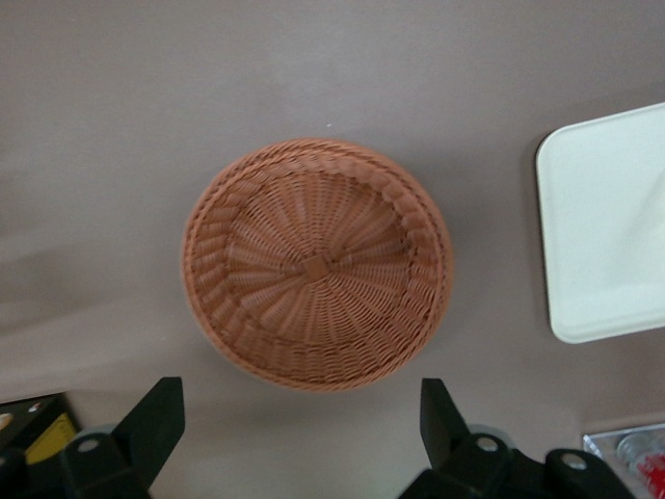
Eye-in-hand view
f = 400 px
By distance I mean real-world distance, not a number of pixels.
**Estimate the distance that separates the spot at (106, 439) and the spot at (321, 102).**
388 mm.

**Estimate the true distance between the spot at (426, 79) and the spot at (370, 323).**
285 mm.

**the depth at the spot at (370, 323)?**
500 mm.

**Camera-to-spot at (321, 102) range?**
430 mm.

